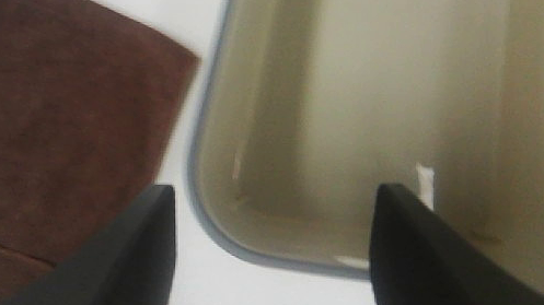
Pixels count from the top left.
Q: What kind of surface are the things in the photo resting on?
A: They are resting on a plain white surface.
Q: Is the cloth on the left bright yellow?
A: No, the cloth on the left is dark reddish-brown.
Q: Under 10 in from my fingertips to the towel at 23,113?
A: no
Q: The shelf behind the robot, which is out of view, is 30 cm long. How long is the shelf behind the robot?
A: 30 cm
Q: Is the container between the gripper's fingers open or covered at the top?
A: Open at the top
